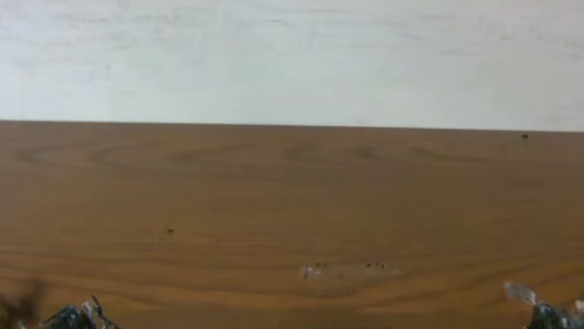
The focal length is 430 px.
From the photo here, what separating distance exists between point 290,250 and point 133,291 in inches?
5.23

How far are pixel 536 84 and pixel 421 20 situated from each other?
192mm

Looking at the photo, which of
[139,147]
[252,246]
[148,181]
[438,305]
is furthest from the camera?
[139,147]

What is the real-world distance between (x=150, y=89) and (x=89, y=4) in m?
0.124

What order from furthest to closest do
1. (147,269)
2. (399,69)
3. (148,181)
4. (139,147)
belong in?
(399,69) > (139,147) > (148,181) > (147,269)

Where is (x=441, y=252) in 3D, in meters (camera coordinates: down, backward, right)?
(0.079, -0.377, 0.134)

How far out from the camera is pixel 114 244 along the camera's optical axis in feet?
1.242

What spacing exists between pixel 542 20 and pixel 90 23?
582mm

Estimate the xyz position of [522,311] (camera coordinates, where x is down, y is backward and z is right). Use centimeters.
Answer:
(11.2, -31.7, 17.7)

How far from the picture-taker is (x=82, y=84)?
1.978ft

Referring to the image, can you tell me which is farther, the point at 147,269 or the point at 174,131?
the point at 174,131

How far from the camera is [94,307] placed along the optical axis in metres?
0.313

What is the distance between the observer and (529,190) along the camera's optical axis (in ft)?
1.558

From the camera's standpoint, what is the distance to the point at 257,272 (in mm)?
350

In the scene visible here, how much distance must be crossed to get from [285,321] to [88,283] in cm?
16.0

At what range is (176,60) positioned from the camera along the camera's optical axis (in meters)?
0.587

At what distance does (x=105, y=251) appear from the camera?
1.217 ft

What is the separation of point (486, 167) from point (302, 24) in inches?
11.55

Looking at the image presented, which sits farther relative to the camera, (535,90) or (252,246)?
(535,90)

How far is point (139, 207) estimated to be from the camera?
0.430 meters

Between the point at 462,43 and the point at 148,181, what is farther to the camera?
the point at 462,43

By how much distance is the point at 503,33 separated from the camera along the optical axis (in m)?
0.566

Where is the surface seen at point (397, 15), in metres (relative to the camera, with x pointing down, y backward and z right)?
(-0.189, -0.557, 0.136)
